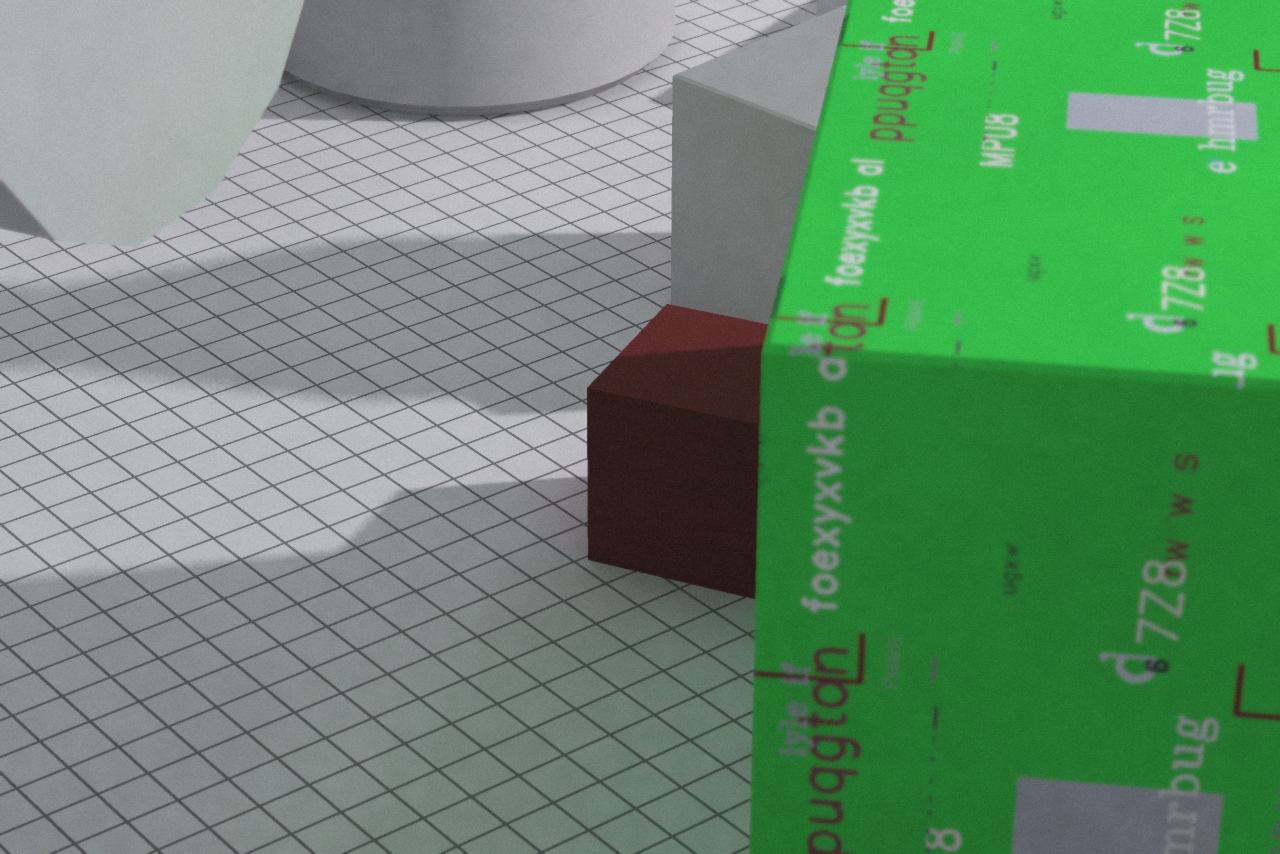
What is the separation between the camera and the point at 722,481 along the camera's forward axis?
21.76 inches

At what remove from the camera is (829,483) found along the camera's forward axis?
1.069 feet

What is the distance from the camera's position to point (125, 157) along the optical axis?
0.368 m

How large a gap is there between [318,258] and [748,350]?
14.4 centimetres

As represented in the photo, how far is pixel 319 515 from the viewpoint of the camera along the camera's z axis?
586 millimetres

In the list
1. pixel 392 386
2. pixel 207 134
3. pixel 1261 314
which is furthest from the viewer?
pixel 392 386

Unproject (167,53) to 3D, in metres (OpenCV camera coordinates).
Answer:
(-0.055, -0.044, 0.372)

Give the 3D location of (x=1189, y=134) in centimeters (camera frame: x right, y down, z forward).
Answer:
(6.3, -3.4, 36.5)

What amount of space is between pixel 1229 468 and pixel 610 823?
0.671 feet

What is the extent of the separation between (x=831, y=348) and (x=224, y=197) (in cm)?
40.5

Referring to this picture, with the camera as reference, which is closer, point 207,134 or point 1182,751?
point 1182,751

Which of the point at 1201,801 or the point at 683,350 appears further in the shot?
the point at 683,350

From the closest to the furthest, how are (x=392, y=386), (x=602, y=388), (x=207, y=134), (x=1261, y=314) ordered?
1. (x=1261, y=314)
2. (x=207, y=134)
3. (x=602, y=388)
4. (x=392, y=386)

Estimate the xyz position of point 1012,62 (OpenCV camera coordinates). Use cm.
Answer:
(4.5, -4.4, 38.4)

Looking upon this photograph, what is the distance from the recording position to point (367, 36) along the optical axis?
73.6 cm

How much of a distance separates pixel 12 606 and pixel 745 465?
0.131m

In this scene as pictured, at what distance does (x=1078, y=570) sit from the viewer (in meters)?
0.327

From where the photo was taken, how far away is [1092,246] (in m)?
0.340

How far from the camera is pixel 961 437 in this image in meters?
0.321

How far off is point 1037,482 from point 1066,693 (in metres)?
0.026

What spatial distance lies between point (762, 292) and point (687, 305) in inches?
0.91

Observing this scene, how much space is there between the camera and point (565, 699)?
53.4cm

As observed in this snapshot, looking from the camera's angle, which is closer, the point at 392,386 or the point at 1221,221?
the point at 1221,221
